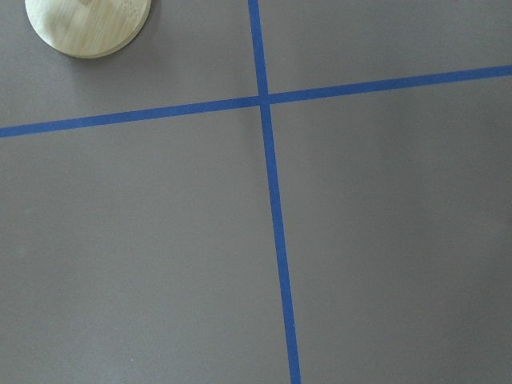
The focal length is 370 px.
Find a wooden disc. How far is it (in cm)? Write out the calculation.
Location: (89, 24)
Edge pixels: (34, 29), (141, 29)
Span in pixels = 141 - 34 = 107 px
Actual span ≈ 10.8 cm
Distance from the camera = focal length · actual span / span in pixels = 370 · 10.8 / 107 = 37.3 cm
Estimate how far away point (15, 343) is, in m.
0.378
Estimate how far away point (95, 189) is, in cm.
37.6
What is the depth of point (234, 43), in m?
0.372
